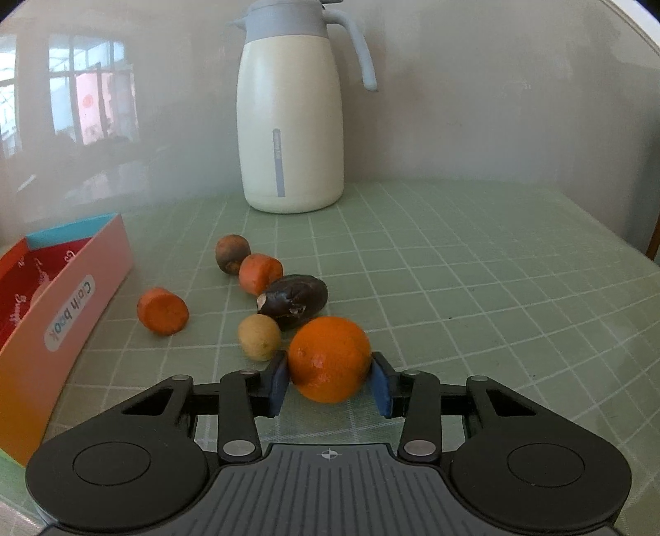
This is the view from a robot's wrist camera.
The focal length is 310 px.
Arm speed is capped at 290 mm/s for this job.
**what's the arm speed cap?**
290 mm/s

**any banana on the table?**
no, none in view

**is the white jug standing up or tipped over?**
The white jug is standing upright.

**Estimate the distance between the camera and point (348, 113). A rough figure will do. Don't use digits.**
Thirty-nine centimetres.

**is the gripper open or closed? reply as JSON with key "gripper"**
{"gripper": "open"}

